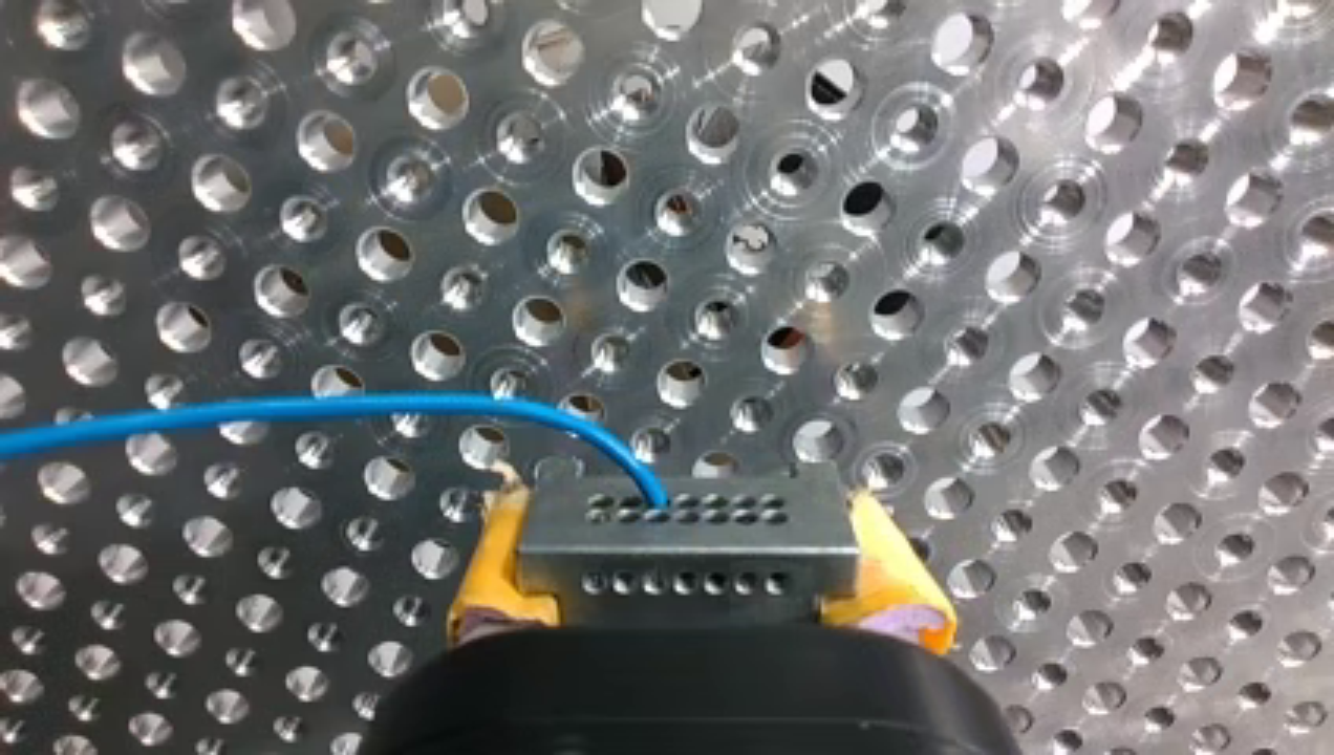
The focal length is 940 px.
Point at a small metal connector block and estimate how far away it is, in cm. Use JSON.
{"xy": [728, 558], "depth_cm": 11.0}
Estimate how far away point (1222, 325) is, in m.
0.17
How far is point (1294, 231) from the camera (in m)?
0.16
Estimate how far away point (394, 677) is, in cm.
20.4
